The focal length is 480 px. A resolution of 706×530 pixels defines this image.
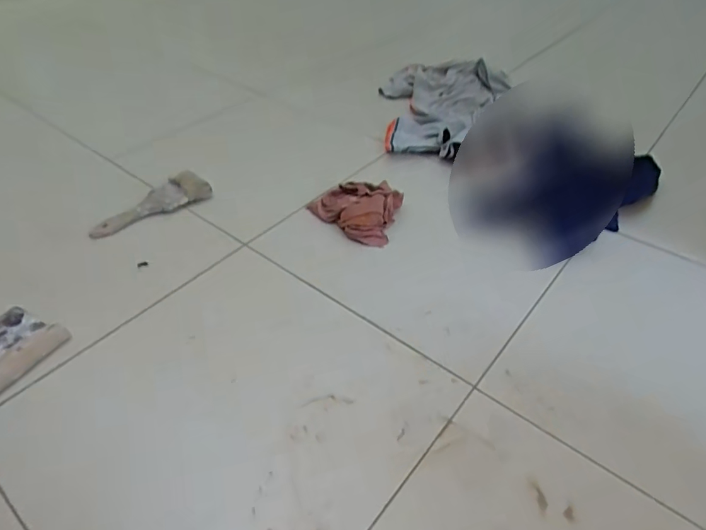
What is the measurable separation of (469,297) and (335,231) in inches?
9.59

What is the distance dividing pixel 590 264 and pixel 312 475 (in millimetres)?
492

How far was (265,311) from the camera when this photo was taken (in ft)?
2.11

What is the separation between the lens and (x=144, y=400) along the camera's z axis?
0.55 m

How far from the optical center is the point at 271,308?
644 mm

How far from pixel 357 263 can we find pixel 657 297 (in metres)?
0.42

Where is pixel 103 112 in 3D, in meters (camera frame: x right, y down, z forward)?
(-0.620, -0.379, 1.188)

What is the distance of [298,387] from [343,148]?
3.084 feet

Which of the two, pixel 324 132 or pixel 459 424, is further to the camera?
pixel 324 132

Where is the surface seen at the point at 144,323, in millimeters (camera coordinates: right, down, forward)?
(-276, 78, 631)

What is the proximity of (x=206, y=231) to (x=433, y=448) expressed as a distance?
18.72 inches

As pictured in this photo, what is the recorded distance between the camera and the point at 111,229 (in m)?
0.76

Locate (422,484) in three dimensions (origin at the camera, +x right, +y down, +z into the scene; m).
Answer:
(0.068, 0.218, 0.473)

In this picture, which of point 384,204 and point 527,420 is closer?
point 527,420

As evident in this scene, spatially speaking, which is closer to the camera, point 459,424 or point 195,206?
point 459,424

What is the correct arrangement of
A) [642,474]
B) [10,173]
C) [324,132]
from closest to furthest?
[642,474] → [10,173] → [324,132]

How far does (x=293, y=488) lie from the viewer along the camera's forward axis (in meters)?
0.47

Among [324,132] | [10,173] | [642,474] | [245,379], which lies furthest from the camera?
[324,132]

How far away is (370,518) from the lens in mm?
450

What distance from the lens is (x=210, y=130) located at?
1.32 m

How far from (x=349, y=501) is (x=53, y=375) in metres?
0.38

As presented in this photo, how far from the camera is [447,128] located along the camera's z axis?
93.9cm

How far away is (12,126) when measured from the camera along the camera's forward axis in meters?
0.99
